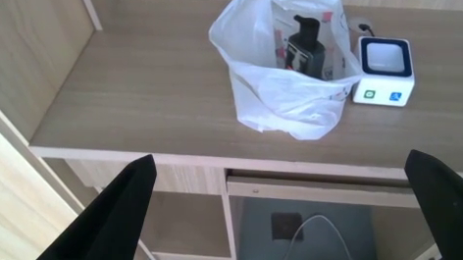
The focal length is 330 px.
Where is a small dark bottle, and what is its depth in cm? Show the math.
Position in the image: (304, 50)
Opposite edges: (288, 43), (325, 50)
Span in pixels = √((325 - 288)² + (50 - 43)²) = 38 px
Actual span ≈ 5.9 cm
Depth = focal length · actual span / span in pixels = 330 · 5.9 / 38 = 51.2 cm
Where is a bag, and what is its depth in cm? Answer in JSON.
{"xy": [289, 102], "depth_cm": 48.0}
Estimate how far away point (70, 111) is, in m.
0.57
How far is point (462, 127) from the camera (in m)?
0.55
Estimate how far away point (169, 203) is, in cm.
112.2
